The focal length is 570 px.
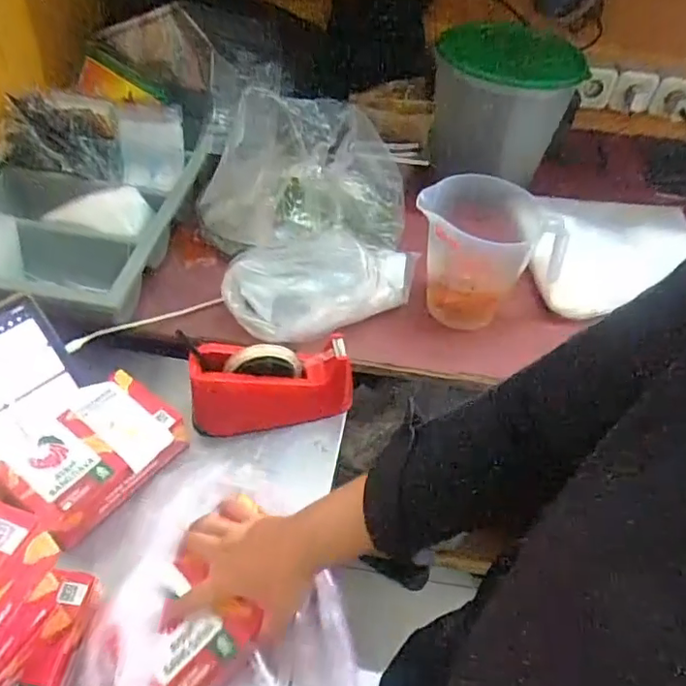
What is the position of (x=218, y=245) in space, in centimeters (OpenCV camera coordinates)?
(-19.1, -14.9, 86.8)

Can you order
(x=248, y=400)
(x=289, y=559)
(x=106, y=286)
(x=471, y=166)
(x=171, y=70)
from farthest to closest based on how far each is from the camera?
1. (x=471, y=166)
2. (x=171, y=70)
3. (x=106, y=286)
4. (x=248, y=400)
5. (x=289, y=559)

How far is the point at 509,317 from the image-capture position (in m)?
0.821

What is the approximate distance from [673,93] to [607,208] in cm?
38.9

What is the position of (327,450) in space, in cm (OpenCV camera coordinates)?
(-1.9, 13.6, 72.1)

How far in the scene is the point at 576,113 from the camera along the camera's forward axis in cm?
121.3

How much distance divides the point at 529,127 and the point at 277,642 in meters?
0.961

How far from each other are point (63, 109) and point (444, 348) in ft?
2.247

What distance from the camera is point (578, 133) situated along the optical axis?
1.183m

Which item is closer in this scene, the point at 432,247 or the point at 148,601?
the point at 148,601

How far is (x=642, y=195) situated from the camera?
4.110 feet

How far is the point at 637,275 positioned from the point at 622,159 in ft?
1.078

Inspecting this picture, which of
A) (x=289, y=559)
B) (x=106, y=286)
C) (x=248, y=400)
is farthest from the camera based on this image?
(x=106, y=286)

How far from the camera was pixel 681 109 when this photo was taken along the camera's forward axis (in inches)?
45.66

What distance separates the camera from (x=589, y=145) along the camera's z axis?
3.978ft

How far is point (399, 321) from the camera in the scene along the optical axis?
0.848 meters

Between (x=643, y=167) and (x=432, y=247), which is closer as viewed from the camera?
(x=432, y=247)

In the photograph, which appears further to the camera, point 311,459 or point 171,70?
point 171,70

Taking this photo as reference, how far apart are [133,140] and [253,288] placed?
13.69 inches

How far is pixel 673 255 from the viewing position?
103.0 centimetres

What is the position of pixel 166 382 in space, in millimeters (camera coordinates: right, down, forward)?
(-242, 54, 775)

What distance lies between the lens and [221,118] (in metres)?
0.932

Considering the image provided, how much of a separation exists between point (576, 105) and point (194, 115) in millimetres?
792
